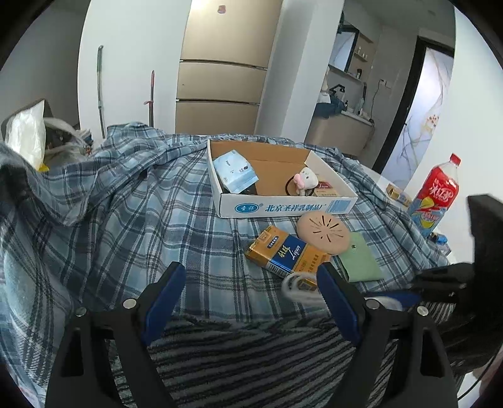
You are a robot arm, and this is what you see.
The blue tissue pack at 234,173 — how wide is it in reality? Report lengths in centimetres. 4.6
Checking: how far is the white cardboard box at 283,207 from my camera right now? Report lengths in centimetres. 26.5
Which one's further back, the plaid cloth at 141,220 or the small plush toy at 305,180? small plush toy
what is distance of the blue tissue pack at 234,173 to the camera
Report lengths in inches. 9.8
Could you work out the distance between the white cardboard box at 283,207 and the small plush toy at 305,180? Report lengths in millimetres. 75
